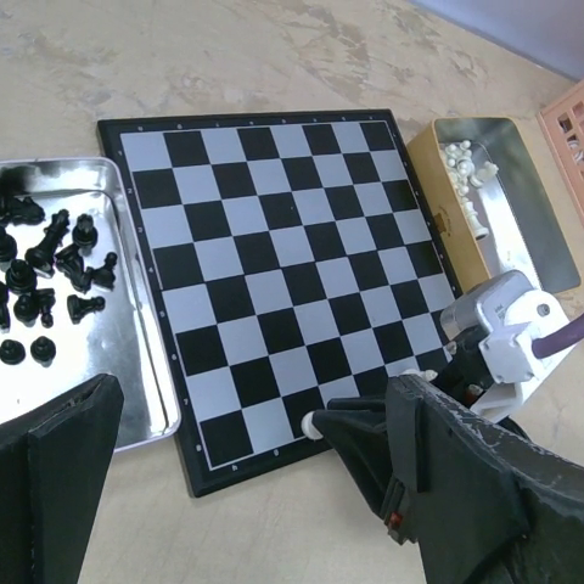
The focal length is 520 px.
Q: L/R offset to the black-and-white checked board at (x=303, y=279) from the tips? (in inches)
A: Close to 0.8in to the right.
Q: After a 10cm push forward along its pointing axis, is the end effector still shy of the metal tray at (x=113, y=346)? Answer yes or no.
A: yes
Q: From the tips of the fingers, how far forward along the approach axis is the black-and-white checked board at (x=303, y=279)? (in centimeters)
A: Roughly 21.1cm ahead of the tips.
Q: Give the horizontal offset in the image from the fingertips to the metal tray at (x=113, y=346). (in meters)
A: Approximately 0.112m to the left.
